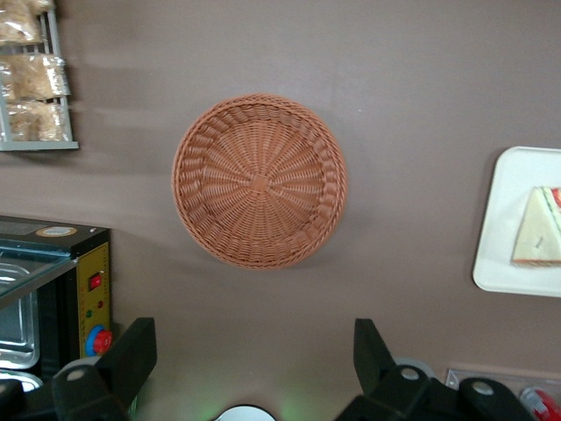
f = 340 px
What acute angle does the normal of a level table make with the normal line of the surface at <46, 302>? ~6 deg
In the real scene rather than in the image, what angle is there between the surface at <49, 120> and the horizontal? ~12 deg
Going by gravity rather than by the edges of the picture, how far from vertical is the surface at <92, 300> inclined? ~0 deg
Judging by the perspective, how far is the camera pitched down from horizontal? ~77 deg
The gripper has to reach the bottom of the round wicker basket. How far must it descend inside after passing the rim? ~46 mm
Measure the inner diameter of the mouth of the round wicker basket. ~277 mm
